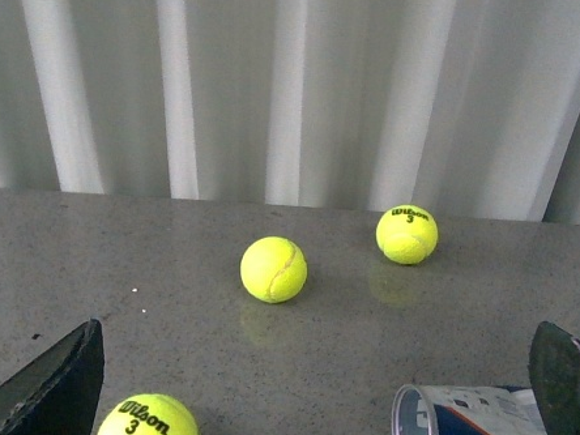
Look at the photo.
Camera-to-point (537, 342) range?
a: 6.0 inches b: 3.9 inches
b
Camera-to-point (549, 412) range?
a: 5.2 inches b: 3.7 inches
b
Camera-to-point (0, 341) range?
a: 77.0 inches b: 160.1 inches c: 17.8 inches d: 37.1 inches
c
Camera-to-point (29, 85) range?
a: 25.6 inches b: 16.9 inches
a
Camera-to-point (106, 392) range?
a: 8.8 inches b: 16.3 inches
b
Camera-to-point (511, 278) range?
a: 13.8 inches b: 24.1 inches
b
